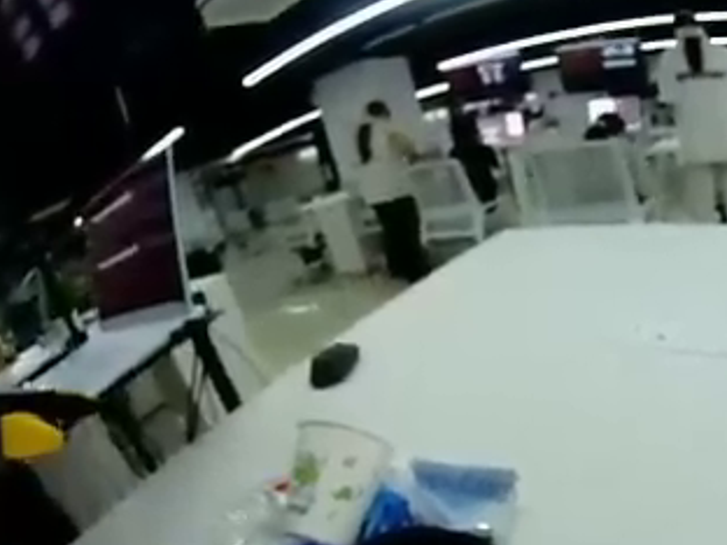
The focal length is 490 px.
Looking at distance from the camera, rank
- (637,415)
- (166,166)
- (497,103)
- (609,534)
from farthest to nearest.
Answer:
1. (497,103)
2. (166,166)
3. (637,415)
4. (609,534)

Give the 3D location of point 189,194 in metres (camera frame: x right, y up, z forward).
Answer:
(-1.844, 0.910, 5.048)

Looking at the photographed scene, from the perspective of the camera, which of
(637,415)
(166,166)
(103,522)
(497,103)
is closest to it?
(637,415)

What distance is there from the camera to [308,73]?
5.233m

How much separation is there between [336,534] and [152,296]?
526 mm

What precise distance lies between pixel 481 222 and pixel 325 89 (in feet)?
9.764

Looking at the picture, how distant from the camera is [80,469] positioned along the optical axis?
1.399 m

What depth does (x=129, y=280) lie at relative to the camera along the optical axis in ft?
2.430

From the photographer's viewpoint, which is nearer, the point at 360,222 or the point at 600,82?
the point at 600,82

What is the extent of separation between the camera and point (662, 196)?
98.82 inches

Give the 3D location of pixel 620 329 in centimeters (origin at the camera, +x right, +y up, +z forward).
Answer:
(31.7, -5.8, 54.9)

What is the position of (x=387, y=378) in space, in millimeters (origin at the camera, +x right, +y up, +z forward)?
(31, -134, 612)

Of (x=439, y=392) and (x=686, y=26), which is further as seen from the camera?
(x=686, y=26)

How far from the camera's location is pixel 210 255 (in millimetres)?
4991

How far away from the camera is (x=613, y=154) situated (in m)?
2.244

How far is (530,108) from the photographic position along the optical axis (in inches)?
139.27

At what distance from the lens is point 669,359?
1.473ft

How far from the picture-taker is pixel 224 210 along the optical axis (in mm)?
5202

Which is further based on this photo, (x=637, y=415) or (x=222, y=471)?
(x=222, y=471)

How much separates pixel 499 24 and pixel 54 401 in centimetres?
572.1

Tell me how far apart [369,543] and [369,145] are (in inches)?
132.67

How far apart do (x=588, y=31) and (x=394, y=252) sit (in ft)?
12.087

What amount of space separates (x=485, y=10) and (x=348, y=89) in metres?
1.752
